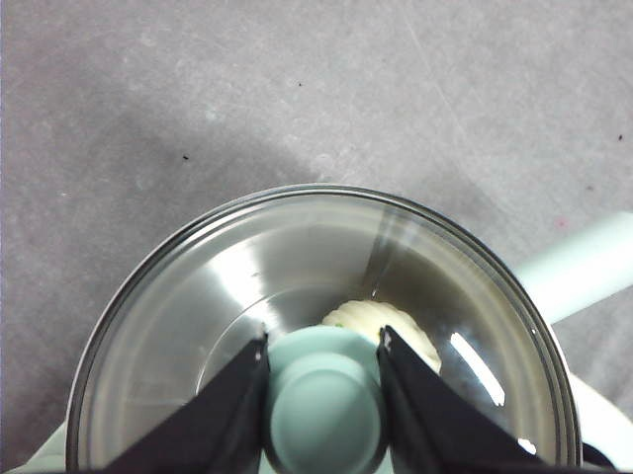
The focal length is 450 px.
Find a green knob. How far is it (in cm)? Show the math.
Position in the image: (325, 405)
Edge pixels: (267, 398), (382, 398)
Size in the image = 382 − 267 = 115 px
Physical size ≈ 2.6 cm
Distance = focal length × physical size / size in the image = 450 × 2.6 / 115 = 10.2 cm
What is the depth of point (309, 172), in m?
0.325
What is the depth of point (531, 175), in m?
0.329
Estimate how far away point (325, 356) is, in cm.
10.4
